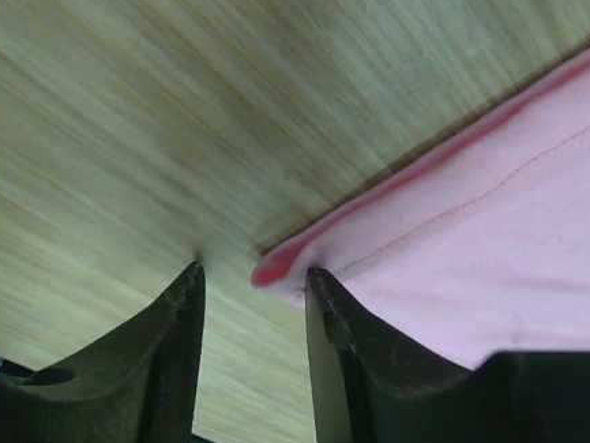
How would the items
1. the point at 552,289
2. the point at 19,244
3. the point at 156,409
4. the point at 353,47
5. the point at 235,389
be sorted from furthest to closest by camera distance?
the point at 235,389 > the point at 552,289 > the point at 19,244 > the point at 353,47 > the point at 156,409

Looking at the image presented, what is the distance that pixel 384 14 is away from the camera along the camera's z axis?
0.102 meters

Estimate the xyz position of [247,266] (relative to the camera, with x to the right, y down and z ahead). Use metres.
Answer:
(-0.013, 0.013, 0.150)

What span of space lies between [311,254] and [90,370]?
0.077 m

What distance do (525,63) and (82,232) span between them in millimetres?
111

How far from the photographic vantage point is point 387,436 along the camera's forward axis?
2.43 inches

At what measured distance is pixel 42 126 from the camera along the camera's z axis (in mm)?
112

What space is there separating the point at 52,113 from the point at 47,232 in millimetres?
37

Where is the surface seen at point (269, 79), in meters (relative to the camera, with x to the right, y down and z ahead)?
(-0.005, -0.029, 0.109)

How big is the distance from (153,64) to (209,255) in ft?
0.189

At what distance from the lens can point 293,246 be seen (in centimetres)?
14.4

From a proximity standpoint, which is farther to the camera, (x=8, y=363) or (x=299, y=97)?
(x=8, y=363)

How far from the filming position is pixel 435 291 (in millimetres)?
164

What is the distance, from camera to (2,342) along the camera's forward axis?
16.6 cm

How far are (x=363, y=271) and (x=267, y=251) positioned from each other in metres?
0.029

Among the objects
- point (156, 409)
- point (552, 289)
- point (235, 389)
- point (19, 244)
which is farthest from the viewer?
point (235, 389)

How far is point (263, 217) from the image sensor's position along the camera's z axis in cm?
13.7

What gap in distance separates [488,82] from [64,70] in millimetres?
87

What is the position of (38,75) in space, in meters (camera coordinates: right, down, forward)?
(-0.051, -0.029, 0.104)

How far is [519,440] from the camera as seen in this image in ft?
0.127

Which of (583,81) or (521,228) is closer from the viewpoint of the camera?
(583,81)

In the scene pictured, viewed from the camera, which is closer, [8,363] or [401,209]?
[401,209]

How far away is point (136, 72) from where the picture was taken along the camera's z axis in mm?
106
